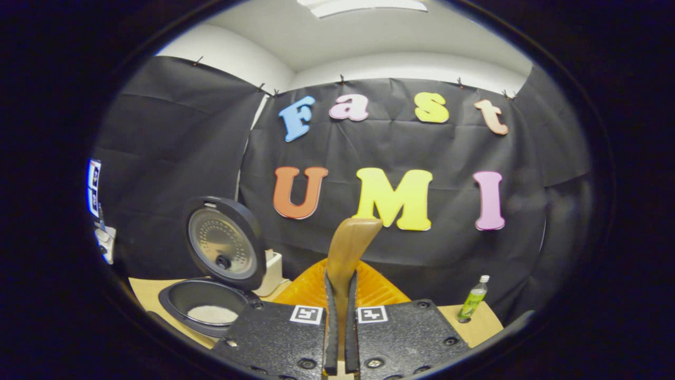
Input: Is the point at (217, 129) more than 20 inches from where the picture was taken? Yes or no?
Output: Yes
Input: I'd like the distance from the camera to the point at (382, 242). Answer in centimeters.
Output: 67.1 centimeters
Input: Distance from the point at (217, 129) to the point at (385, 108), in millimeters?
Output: 996 millimeters
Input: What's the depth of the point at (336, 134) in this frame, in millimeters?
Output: 852 millimeters
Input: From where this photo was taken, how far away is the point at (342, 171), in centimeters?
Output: 80.4 centimeters
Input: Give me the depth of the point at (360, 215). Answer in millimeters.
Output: 732 millimeters
